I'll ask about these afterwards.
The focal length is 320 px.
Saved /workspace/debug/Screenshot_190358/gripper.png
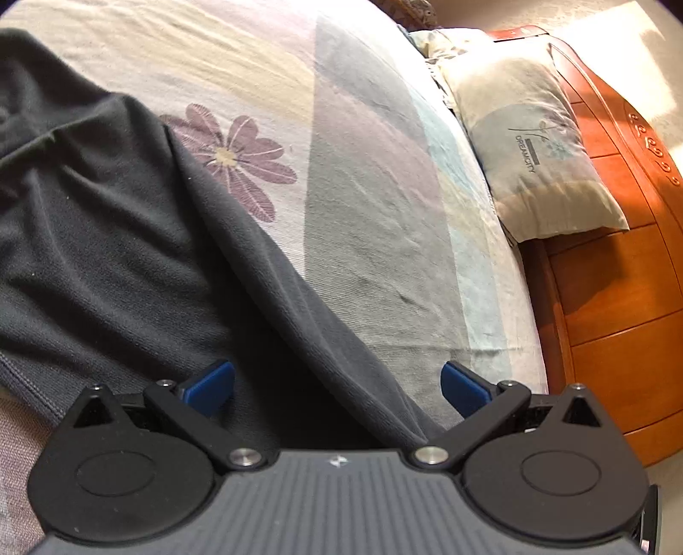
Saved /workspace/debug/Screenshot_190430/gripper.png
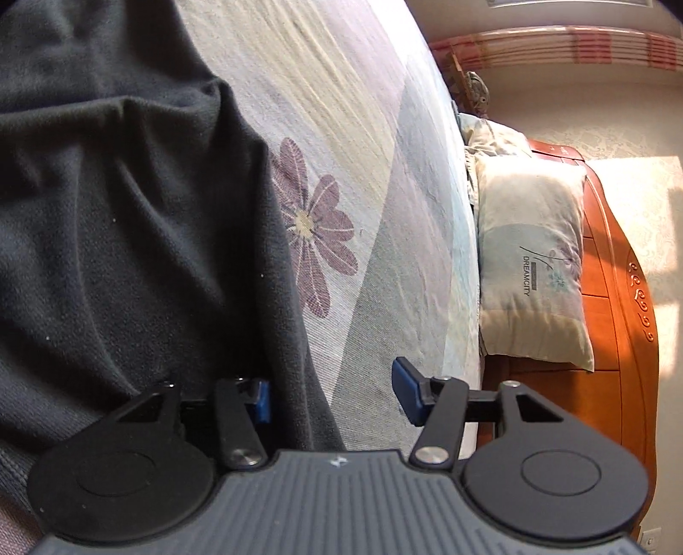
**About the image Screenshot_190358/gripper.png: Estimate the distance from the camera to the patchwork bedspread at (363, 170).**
It's about 11.8 inches away.

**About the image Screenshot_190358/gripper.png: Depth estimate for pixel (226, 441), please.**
About 2.6 inches.

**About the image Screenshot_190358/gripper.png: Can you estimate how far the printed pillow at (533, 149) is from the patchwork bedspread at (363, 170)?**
Roughly 23.2 inches.

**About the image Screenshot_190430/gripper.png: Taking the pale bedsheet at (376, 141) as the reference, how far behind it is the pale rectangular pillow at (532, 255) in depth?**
Around 17.4 inches deeper.

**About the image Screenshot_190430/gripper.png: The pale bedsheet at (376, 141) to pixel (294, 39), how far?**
It's about 4.9 inches.

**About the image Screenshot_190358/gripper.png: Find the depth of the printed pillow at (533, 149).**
24.0 inches, roughly.

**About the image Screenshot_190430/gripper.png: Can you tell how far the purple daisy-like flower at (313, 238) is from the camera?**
7.2 inches from the camera.

